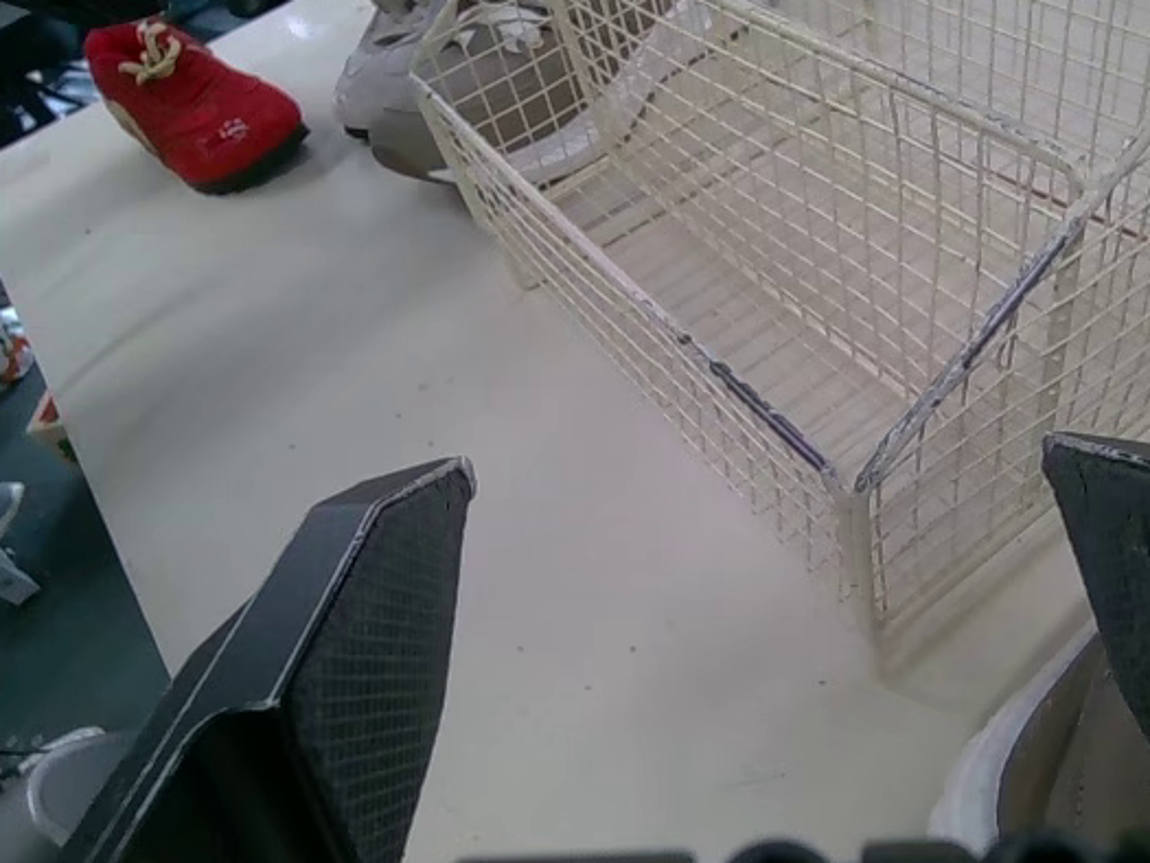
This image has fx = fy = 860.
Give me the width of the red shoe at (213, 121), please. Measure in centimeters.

From the image, the width of the red shoe at (213, 121) is estimated at 6.6 cm.

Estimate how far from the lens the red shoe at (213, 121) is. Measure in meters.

The red shoe at (213, 121) has a depth from the camera of 0.482 m.

